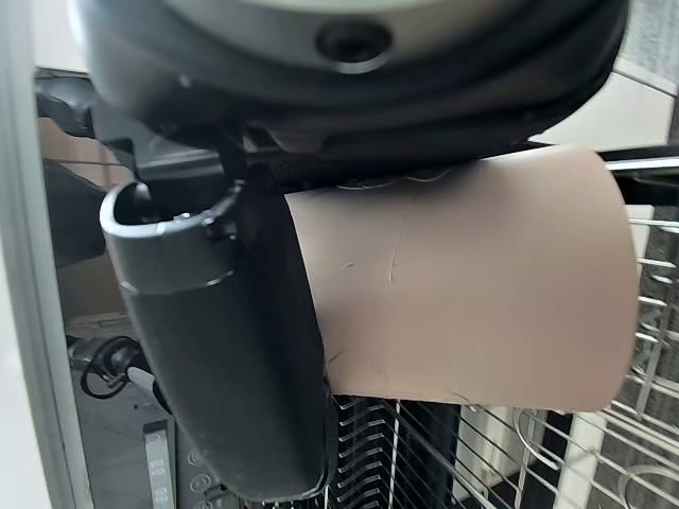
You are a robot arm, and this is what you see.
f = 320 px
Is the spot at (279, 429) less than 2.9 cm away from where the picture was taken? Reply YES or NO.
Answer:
NO
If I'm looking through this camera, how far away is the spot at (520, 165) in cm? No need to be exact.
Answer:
8
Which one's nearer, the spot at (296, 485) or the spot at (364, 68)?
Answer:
spot at (364, 68)
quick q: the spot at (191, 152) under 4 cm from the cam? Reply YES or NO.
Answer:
NO
